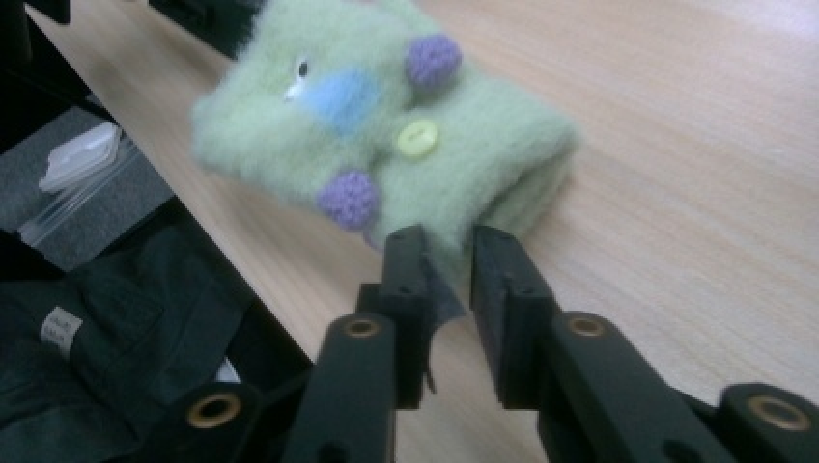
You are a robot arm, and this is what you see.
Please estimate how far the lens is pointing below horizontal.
60 degrees
